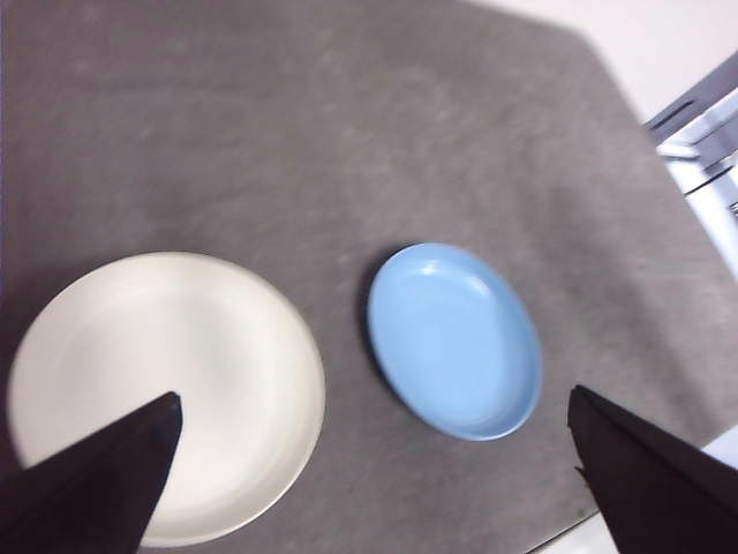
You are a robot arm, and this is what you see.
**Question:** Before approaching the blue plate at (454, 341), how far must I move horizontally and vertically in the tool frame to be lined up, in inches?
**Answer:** right: 3 in, then down: 7 in

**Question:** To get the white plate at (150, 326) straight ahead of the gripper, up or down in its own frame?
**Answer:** down

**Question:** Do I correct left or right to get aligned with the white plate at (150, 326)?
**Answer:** left

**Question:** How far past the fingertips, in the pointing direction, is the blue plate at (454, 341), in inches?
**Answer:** 14 in

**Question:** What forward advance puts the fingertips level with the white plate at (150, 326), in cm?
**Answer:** 25 cm

